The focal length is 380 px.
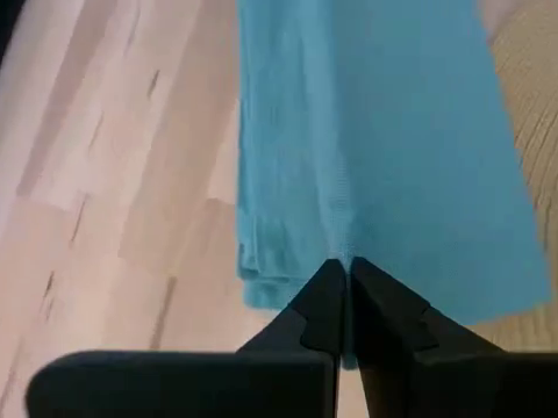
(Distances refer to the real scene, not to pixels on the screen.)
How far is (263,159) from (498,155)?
0.366ft

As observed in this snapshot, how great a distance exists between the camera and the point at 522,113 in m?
0.16

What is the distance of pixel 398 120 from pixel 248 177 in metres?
0.08

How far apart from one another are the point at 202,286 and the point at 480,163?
0.489 feet

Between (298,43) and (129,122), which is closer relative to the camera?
(298,43)

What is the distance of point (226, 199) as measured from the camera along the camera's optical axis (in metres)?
0.20

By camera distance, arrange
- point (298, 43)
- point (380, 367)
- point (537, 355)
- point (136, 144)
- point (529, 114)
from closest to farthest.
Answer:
point (537, 355) → point (380, 367) → point (529, 114) → point (298, 43) → point (136, 144)

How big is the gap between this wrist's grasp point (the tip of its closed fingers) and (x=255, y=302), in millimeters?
92

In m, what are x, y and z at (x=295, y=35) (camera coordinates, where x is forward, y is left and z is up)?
(0.197, -0.009, 0.091)

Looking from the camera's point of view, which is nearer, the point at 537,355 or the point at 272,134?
the point at 537,355

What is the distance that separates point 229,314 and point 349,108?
0.12m

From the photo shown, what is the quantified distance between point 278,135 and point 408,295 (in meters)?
0.14

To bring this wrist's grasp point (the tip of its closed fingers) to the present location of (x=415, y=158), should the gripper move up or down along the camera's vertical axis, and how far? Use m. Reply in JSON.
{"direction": "up", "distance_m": 0.043}

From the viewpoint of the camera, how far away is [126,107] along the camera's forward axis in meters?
0.24

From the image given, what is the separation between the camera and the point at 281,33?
7.91 inches

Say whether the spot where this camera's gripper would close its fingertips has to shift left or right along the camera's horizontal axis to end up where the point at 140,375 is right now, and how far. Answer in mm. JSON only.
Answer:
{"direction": "left", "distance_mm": 33}

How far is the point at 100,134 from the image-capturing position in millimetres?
240

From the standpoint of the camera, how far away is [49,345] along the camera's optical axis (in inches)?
9.02

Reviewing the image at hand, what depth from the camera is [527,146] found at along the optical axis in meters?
0.16

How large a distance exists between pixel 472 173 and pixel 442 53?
0.193ft

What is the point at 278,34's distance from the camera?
20.2cm

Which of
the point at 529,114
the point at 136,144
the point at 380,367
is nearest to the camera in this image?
the point at 380,367

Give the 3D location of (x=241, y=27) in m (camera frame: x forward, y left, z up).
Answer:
(0.215, 0.021, 0.102)

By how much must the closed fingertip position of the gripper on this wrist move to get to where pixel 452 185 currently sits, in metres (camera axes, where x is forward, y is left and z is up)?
(0.052, -0.057, 0.031)

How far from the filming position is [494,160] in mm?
158

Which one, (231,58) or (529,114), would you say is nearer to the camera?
(529,114)

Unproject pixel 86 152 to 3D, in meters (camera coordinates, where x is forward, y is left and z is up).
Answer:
(0.242, 0.117, 0.035)
